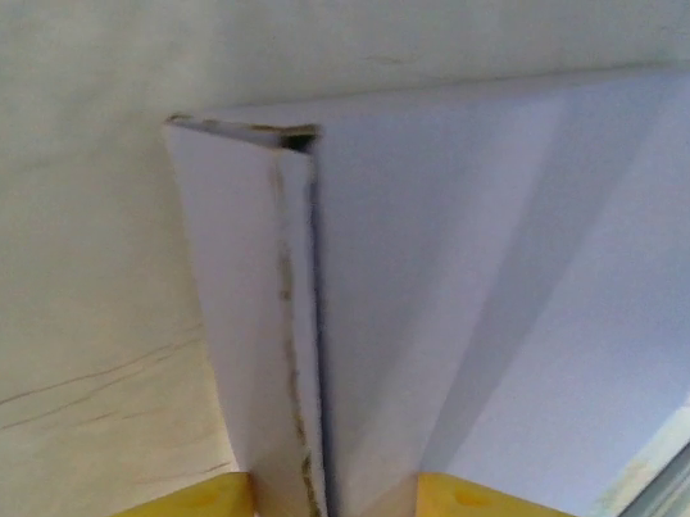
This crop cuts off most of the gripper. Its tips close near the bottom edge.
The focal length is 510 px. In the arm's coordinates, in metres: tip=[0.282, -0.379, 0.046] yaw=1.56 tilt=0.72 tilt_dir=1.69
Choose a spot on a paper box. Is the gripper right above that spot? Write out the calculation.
Paper box: at (461, 281)
Spot straight below the gripper: (334, 500)
Offset right in the image ~ 0.020 m
Offset up in the image ~ 0.040 m
Image right, in the arm's axes = (cos(yaw), sin(yaw)) = (cos(1.56), sin(1.56)) = (0.011, 1.000)
Image up, in the arm's axes = (-sin(yaw), cos(yaw)) = (-1.000, 0.011)
Move = offset right * image right + offset up * image up = 0.020 * (0.011, 1.000) + 0.040 * (-1.000, 0.011) = (-0.040, 0.020) m
Target = tip + move = (0.282, -0.379) + (-0.040, 0.020) = (0.242, -0.359) m
Length of the move = sqrt((-0.040)**2 + 0.020**2) = 0.045 m
Lined up (within 0.02 m)? 0.045 >= 0.02, so no
